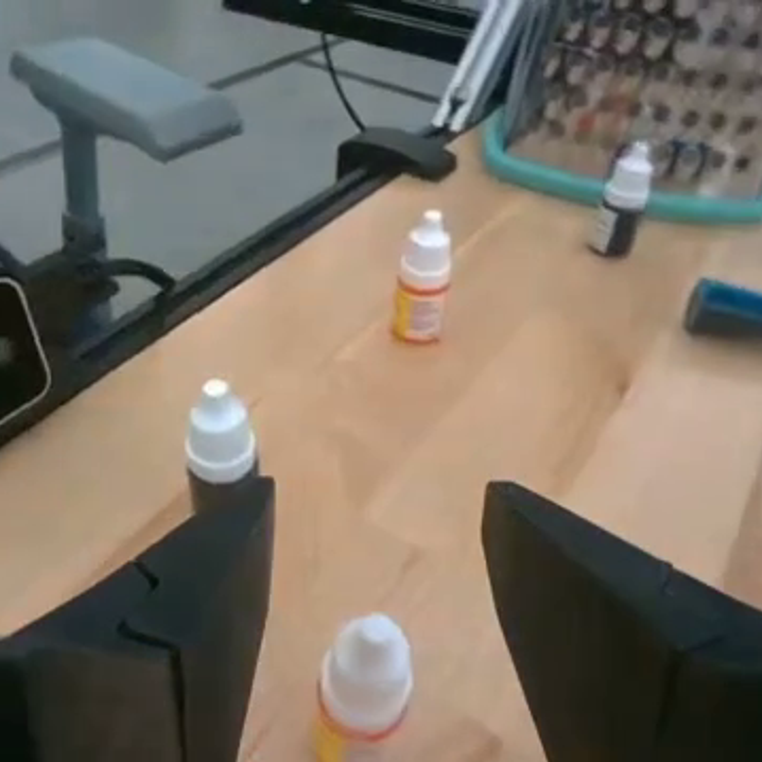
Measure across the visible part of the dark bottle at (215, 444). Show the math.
True size: about 1.7 cm
Edges: (185, 448), (254, 441)
Size in pixels = sqrt((254 - 185)^2 + (448 - 441)^2) = 69 px
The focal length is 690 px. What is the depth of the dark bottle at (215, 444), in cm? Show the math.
Distance = focal length * true size / size in pixels = 690 * 1.7 / 69 = 17.0 cm
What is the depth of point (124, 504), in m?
0.197
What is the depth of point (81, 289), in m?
0.228
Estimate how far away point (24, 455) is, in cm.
20.9
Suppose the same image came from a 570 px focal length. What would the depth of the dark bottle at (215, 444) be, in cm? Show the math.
Distance = focal length * true size / size in pixels = 570 * 1.7 / 69 = 14.0 cm
